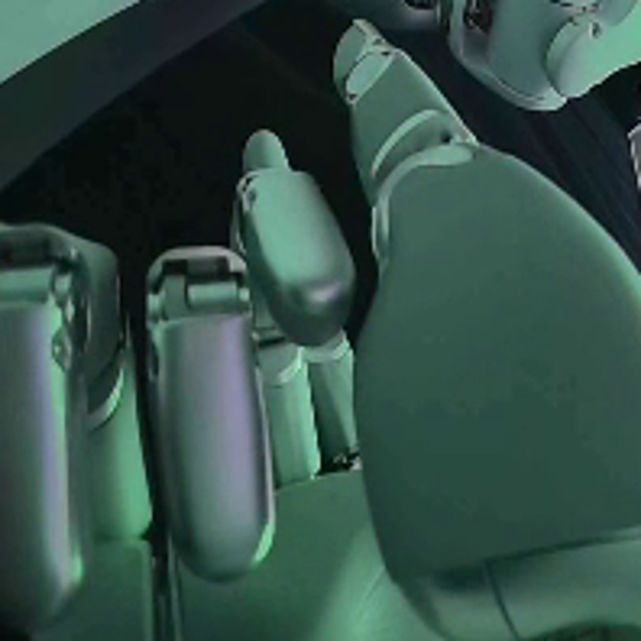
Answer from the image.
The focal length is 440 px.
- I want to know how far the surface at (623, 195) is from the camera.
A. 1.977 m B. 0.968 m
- A
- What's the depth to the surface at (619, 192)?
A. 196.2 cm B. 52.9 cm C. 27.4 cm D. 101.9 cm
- A
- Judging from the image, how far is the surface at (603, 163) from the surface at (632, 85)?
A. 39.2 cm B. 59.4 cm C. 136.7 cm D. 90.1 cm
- D
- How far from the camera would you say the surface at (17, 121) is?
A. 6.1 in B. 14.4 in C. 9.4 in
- C
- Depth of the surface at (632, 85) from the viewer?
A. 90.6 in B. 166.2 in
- A
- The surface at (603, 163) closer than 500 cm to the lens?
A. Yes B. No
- A
